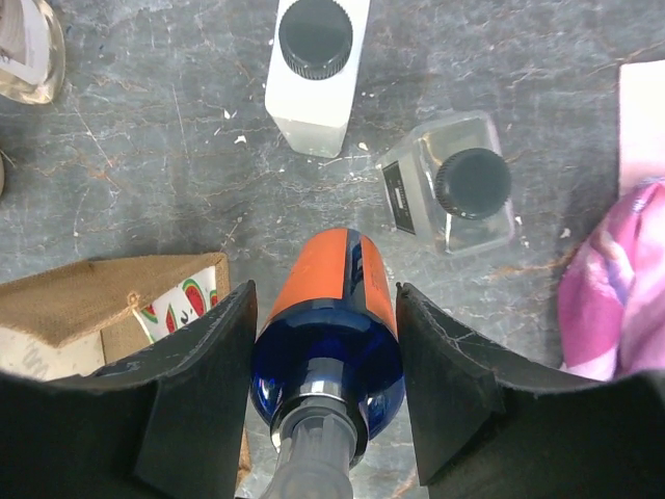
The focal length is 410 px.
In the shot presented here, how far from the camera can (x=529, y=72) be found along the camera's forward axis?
1.189 ft

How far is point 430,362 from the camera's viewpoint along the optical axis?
10.1 centimetres

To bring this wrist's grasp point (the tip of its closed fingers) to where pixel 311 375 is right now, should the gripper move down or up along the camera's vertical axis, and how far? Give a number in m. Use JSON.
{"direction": "down", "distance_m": 0.017}

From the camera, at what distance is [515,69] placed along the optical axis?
362 millimetres

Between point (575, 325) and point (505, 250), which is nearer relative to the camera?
point (575, 325)

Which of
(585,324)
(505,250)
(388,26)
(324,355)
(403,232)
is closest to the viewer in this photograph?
(324,355)

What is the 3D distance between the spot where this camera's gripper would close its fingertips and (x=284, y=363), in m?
0.03

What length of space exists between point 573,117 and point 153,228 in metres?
0.40

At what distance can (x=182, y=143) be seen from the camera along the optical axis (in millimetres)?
367

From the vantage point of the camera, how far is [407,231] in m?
0.29

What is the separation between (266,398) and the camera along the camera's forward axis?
0.13 metres

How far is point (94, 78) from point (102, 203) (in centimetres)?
11.1

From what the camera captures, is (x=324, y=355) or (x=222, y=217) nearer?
(x=324, y=355)

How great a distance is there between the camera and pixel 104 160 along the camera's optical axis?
368mm

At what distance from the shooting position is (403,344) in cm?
13.6

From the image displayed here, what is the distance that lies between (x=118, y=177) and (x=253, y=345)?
0.31m

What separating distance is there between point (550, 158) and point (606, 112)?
0.212 ft

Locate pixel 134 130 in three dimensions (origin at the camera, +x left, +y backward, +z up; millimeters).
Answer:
(179, -365, 109)

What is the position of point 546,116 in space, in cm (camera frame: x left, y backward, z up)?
(-19.5, -36.7, 12.2)

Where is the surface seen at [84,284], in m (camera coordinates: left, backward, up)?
(0.195, -0.317, -0.026)

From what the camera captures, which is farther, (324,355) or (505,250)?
(505,250)

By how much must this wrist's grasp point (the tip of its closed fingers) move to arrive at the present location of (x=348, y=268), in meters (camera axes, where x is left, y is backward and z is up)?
(-0.008, -0.007, 0.010)

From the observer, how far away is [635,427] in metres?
0.04

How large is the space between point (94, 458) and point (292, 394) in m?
0.06

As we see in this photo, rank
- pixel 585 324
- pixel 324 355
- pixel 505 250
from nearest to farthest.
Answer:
pixel 324 355, pixel 585 324, pixel 505 250

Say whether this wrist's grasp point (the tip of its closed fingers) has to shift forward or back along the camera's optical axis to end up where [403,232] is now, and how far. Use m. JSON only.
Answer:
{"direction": "forward", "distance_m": 0.155}

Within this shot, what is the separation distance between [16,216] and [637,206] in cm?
52.6
